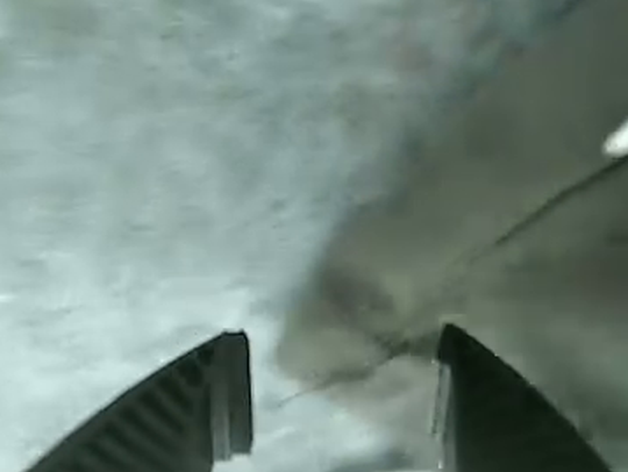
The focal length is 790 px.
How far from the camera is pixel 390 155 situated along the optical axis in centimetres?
12.6

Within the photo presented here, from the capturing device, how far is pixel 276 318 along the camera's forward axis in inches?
5.54

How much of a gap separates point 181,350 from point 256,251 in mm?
25

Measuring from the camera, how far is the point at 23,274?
142 millimetres

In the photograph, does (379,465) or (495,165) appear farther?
(379,465)

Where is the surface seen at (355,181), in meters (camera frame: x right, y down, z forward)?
(0.007, -0.009, 0.128)

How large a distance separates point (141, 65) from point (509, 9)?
0.056 m

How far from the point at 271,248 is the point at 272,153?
1.7cm

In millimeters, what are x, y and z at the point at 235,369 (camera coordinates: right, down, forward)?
(-12, 20, 118)

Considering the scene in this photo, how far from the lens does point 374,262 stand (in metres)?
0.134

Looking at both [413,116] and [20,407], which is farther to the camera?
[20,407]

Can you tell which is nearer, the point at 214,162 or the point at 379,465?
the point at 214,162

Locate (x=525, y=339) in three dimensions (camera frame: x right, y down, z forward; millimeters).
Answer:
(36, 17, 135)

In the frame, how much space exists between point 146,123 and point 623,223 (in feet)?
0.254

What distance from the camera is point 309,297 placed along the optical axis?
138mm

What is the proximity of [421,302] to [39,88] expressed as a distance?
73 millimetres

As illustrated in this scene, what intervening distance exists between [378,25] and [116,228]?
56mm

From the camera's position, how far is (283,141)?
0.126 metres

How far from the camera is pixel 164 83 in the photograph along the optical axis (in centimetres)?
12.4

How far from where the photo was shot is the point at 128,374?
149mm

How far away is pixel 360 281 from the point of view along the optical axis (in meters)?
0.136
